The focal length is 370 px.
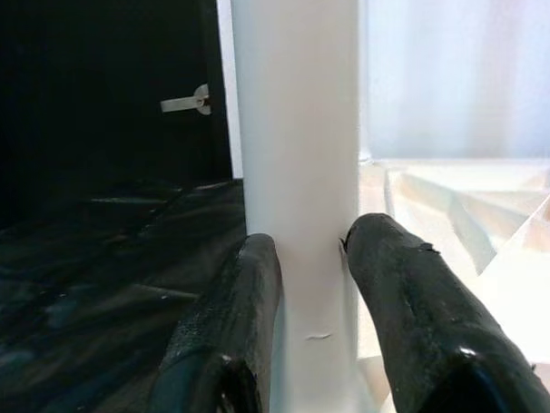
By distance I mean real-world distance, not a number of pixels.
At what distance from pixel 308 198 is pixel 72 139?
0.90 m

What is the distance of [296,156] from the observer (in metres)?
0.10

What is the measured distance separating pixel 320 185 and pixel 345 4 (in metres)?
0.04

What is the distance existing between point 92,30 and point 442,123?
0.76 metres

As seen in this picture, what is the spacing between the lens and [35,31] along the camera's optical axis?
0.83 m

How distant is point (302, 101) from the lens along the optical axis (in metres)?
0.09

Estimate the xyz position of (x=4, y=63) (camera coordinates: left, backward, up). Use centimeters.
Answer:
(61.5, -84.3, 32.4)

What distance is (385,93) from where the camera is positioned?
2.051ft

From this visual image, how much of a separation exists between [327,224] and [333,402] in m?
0.06

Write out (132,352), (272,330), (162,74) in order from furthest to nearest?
(162,74) → (132,352) → (272,330)

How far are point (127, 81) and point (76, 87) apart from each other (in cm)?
11.9

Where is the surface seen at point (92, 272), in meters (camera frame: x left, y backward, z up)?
(0.176, -0.359, -0.064)

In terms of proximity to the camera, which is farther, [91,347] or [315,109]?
[91,347]

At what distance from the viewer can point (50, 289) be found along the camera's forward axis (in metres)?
0.33

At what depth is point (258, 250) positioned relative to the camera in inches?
3.33

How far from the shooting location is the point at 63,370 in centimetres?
23.0

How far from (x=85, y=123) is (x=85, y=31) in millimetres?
202

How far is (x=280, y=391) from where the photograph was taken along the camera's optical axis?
11.1cm

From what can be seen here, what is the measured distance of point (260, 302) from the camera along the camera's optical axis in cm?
7.1

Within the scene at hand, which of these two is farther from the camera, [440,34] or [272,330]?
[440,34]

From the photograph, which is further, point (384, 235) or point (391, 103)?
point (391, 103)

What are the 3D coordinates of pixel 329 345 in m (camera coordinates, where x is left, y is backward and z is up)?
(-0.016, -0.110, -0.041)

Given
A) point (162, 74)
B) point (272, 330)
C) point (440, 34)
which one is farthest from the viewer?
point (162, 74)
